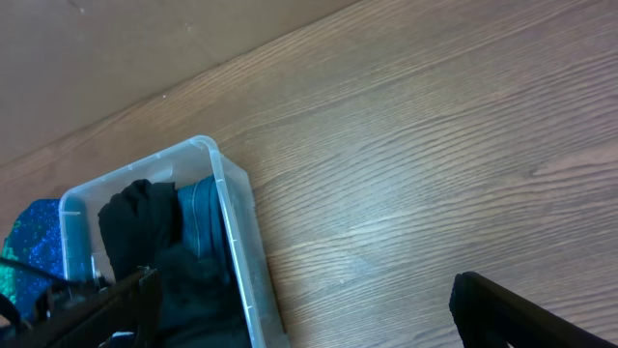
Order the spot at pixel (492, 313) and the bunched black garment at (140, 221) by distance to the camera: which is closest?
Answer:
The spot at pixel (492, 313) is in front.
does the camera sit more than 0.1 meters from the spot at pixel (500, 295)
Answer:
no
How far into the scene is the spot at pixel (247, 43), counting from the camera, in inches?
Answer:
The depth is 23.1 inches.
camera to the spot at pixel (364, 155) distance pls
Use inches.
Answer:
I'd say 19.7 inches.
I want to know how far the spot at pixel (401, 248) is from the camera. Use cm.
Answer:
It's 45.9 centimeters away.
